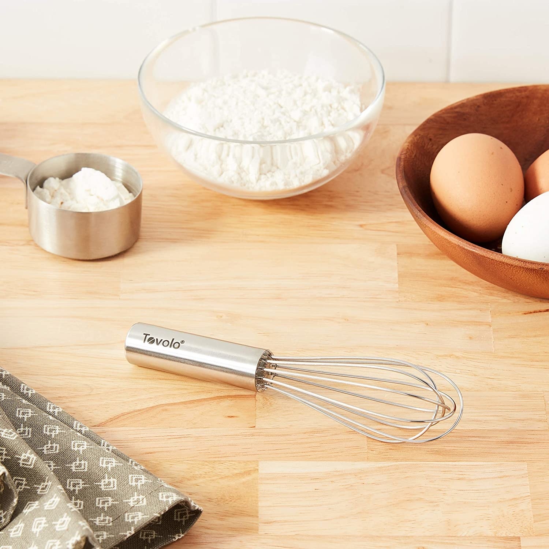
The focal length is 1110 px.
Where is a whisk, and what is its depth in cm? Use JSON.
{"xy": [314, 383], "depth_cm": 50.8}
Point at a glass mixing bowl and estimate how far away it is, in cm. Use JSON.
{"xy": [270, 57], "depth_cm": 69.1}
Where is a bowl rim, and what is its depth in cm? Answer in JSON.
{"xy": [275, 141], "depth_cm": 56.6}
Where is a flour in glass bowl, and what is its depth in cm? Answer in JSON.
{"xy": [264, 122], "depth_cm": 59.4}
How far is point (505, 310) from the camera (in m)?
0.556
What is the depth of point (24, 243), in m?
0.588
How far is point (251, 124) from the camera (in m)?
0.592
